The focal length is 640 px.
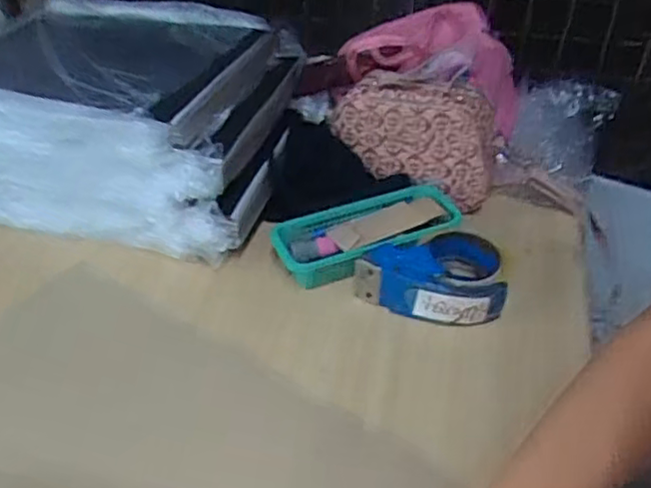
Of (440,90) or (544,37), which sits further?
(544,37)

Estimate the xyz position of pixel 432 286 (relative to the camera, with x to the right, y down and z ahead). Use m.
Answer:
(0.116, 0.047, 0.703)

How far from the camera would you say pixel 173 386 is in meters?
0.667

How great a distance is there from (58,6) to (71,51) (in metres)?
0.197

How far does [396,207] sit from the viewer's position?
2.749 ft

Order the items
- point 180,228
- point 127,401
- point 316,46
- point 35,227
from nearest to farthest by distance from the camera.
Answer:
point 127,401
point 180,228
point 35,227
point 316,46

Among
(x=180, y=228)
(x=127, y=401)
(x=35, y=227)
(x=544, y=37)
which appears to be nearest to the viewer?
(x=127, y=401)

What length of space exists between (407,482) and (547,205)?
0.467m

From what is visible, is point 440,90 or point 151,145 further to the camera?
point 440,90

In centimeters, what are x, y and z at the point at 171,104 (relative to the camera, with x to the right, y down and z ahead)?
(-22.3, -20.2, 90.2)

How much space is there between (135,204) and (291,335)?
252 mm

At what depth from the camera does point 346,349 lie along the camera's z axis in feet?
2.278

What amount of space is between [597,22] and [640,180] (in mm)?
269

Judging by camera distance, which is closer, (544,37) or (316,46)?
(544,37)

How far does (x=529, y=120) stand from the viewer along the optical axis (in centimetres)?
103.3

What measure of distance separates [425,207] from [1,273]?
541mm

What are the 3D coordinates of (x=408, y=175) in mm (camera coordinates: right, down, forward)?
(111, -92, 857)

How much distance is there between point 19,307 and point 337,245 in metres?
0.379

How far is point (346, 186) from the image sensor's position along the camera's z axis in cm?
86.7

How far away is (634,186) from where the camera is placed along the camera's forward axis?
1.086 m

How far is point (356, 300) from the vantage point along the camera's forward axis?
2.473 ft

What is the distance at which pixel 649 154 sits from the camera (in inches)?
41.77

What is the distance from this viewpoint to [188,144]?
71.4 cm
